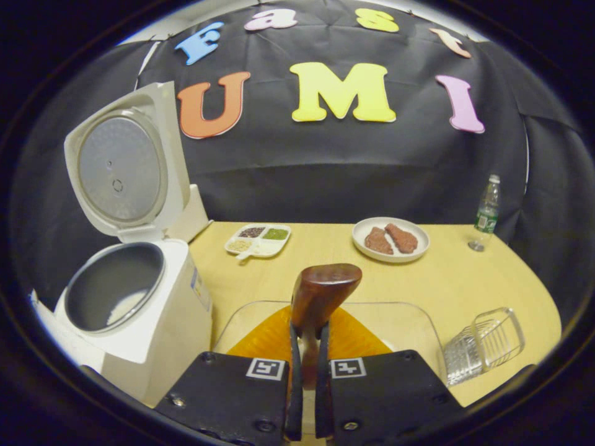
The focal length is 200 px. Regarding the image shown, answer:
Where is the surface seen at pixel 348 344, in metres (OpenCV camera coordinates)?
(0.026, 0.071, 0.083)

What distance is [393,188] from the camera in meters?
0.639

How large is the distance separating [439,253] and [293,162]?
0.549 meters

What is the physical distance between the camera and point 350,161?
2.065 ft

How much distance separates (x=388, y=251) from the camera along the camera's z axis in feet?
1.421

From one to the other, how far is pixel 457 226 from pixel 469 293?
351 mm

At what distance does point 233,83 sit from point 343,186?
2.033 ft

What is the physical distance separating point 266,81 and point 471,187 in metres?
0.925

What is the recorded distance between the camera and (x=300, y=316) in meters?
0.095

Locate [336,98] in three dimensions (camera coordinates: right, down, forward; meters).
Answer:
(0.127, -0.492, 0.555)

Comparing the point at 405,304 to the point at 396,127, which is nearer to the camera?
the point at 405,304

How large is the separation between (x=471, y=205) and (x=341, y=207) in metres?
0.586

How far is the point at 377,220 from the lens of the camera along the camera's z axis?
0.565 metres

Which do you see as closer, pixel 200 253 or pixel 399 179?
pixel 200 253

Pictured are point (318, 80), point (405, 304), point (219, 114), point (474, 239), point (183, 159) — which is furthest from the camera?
point (219, 114)

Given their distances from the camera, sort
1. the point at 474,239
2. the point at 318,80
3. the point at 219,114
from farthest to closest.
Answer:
1. the point at 219,114
2. the point at 318,80
3. the point at 474,239

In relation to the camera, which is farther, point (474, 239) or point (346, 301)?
point (474, 239)

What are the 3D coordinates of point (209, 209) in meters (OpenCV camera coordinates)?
(-0.355, -0.061, 0.747)

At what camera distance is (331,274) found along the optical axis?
8.3 centimetres

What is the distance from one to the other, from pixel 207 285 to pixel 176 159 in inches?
12.06

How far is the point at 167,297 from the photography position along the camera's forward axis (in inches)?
6.10

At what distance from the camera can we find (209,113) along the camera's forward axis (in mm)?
598

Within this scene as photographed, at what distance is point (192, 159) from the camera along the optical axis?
0.675 m
